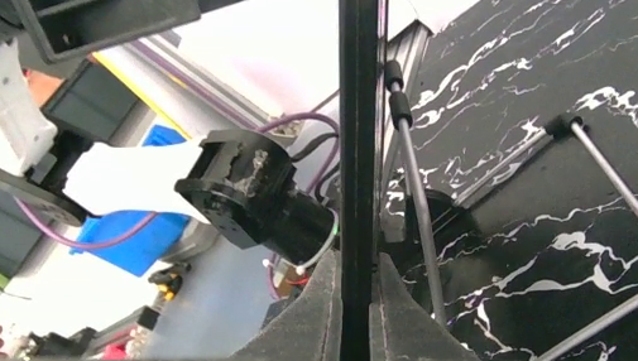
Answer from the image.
Question: Estimate the distance that separates the point at (332, 152) and the point at (497, 311). Give it in m. Roughly is fine.
Answer: about 0.36 meters

Question: Of the point at (474, 28) and the point at (332, 152), which one is farther from the camera?
Answer: the point at (332, 152)

Question: Depth of the point at (497, 311) from the viewer, in m? Roughly is fine.
Answer: about 0.30 meters

Question: Along the viewing direction, how far away is the point at (101, 80), in m? Roughly is fine.
Answer: about 2.55 meters

Question: Report the depth value at the point at (615, 32). Give it in m. Roughly is fine.
Answer: about 0.36 meters

Question: I need to know which is nearer the camera, the point at (605, 61) or the point at (356, 273).
Answer: the point at (356, 273)

